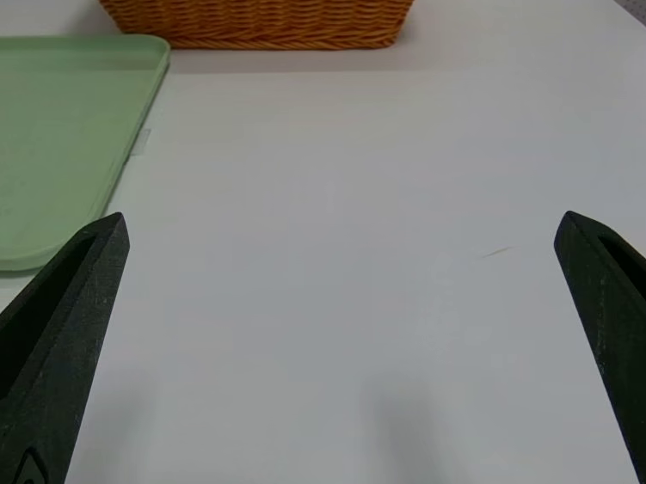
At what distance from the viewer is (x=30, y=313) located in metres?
0.090

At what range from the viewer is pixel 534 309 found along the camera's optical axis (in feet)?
0.809

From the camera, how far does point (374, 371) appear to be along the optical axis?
0.218 meters

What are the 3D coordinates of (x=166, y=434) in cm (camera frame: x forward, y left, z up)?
(19.4, 5.6, -6.8)

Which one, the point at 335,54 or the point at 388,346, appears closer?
the point at 388,346

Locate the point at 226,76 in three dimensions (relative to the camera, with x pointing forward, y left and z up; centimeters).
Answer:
(42.7, 7.4, 12.6)

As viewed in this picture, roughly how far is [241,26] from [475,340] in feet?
1.073

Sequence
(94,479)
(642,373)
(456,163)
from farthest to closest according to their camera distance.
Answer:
(456,163)
(94,479)
(642,373)

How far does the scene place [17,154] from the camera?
33.1 cm

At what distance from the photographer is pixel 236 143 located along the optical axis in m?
0.350

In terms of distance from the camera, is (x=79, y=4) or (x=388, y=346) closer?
(x=388, y=346)

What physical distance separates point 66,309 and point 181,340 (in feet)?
0.461

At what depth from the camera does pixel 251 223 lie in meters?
0.288

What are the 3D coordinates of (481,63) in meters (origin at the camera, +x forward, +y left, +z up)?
(0.455, -0.124, 0.141)

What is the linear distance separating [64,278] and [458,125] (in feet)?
1.043

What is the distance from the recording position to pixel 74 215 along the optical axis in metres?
0.286

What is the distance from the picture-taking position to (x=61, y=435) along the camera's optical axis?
3.39 inches

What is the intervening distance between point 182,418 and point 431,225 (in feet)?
0.517

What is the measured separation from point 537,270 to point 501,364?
0.063 meters

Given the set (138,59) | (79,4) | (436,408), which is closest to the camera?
(436,408)

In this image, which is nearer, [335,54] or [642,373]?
[642,373]

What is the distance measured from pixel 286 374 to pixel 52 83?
1.044 feet

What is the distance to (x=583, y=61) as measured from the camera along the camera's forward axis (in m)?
0.459
